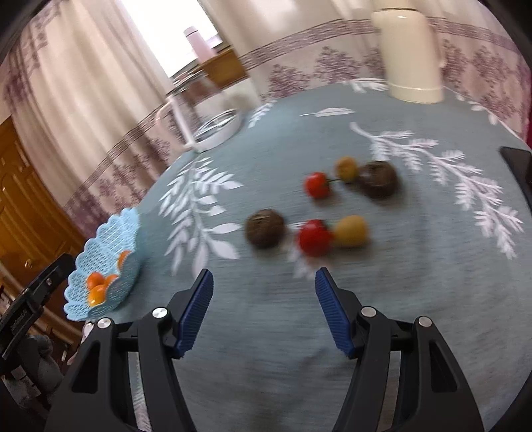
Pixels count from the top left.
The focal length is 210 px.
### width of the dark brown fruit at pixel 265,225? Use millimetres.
37 mm.

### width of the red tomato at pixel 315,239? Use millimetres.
25 mm.

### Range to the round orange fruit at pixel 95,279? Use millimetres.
240 mm.

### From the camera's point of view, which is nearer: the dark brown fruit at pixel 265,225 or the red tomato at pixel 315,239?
The red tomato.

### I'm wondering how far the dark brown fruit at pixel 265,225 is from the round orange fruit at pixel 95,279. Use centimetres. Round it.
30 cm.

